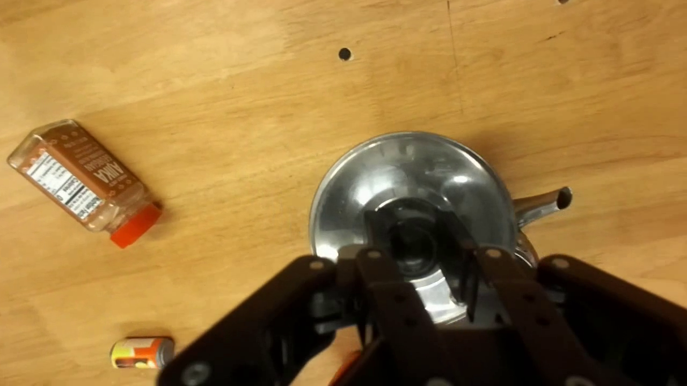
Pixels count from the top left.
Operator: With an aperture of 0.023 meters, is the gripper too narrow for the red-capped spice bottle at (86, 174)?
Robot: Yes
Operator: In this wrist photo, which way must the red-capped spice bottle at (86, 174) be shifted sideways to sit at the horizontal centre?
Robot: Right
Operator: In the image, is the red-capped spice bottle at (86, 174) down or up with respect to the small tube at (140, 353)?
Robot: Up
